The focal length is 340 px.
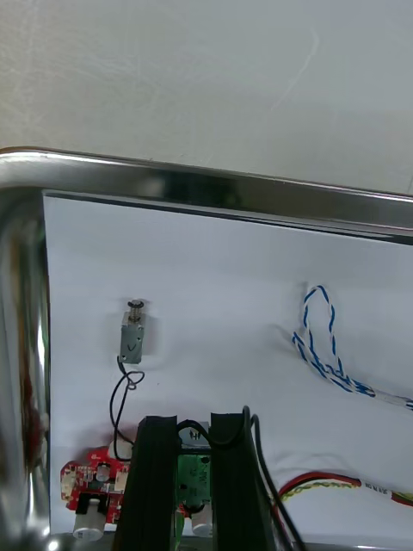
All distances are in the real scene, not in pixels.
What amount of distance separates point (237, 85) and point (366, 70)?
0.049 meters

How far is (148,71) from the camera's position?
12.3 cm

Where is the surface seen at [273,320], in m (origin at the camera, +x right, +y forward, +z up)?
(0.035, 0.160, -0.025)

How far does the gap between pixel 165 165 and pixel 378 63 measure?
0.092 m

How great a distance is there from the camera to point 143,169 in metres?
0.106

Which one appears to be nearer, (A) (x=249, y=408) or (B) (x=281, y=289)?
(B) (x=281, y=289)

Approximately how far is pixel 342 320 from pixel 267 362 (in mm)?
42

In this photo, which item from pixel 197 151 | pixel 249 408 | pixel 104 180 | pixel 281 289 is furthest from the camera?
pixel 249 408

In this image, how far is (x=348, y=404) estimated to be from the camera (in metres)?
0.182

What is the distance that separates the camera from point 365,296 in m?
0.158

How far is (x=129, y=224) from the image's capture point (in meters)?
0.137

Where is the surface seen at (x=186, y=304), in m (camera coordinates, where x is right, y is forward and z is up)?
(-0.005, 0.154, -0.017)

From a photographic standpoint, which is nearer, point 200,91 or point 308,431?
point 200,91

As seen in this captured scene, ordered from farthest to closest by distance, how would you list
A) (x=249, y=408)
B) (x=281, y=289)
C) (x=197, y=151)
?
(x=249, y=408) > (x=281, y=289) > (x=197, y=151)

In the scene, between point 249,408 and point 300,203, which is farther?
point 249,408

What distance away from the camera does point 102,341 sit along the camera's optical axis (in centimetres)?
15.9

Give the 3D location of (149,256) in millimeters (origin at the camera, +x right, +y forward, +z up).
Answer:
(-21, 144, 4)

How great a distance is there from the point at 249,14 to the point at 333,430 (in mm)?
203

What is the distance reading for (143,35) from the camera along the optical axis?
11.9cm

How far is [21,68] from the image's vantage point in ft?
0.395

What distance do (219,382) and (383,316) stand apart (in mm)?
86

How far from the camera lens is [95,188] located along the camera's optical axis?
0.354 ft

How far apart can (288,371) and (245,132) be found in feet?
0.382
